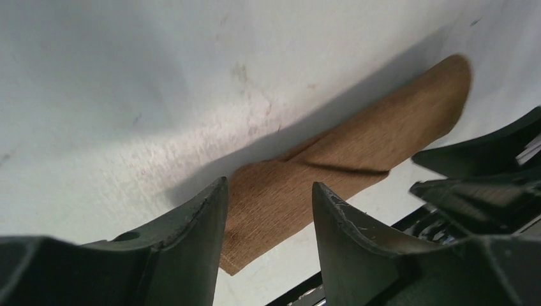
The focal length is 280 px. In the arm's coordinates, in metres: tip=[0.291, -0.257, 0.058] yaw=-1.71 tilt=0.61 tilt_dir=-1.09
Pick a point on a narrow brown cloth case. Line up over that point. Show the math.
Narrow brown cloth case: at (348, 157)
Spot straight below the gripper: (233, 147)
Gap right in the image ≈ 0.081 m
Gap up in the image ≈ -0.018 m
Image right, in the arm's axes = (cos(yaw), sin(yaw)) = (cos(-1.71), sin(-1.71)) = (-0.139, -0.990)
Image up, in the arm's axes = (-sin(yaw), cos(yaw)) = (0.990, -0.139)
Move = gap right × image right + gap up × image up = 0.081 × (-0.139, -0.990) + (-0.018) × (0.990, -0.139) = (-0.029, -0.078) m
Target = tip + move = (0.291, -0.257) + (-0.029, -0.078) = (0.262, -0.335) m
Distance to move = √((-0.029)² + (-0.078)²) = 0.083 m
Lined up before moving (within 0.02 m)? 0.083 ≥ 0.02, so no
